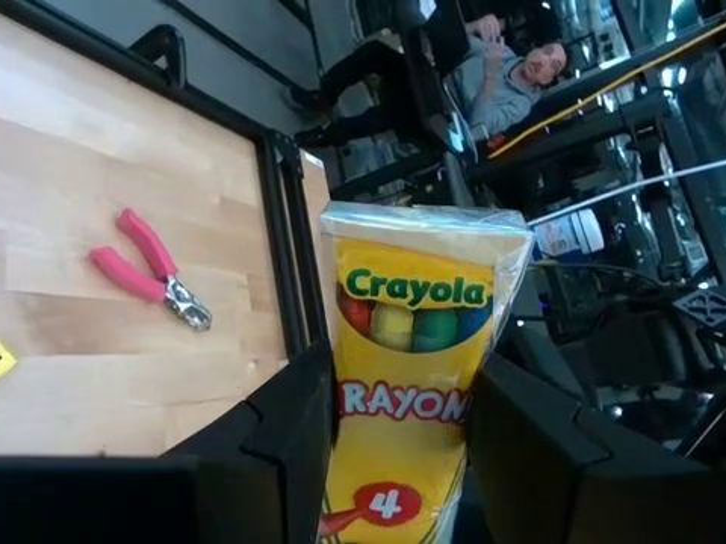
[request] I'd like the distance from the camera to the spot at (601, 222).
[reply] about 1.24 metres
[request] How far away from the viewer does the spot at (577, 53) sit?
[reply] about 3.23 metres
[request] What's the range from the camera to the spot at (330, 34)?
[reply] about 3.48 metres
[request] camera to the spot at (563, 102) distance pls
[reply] about 2.60 metres
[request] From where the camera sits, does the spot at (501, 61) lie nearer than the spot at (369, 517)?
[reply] no
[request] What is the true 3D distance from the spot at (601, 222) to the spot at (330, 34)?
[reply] about 2.85 metres
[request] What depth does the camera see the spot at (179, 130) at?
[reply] about 0.55 metres
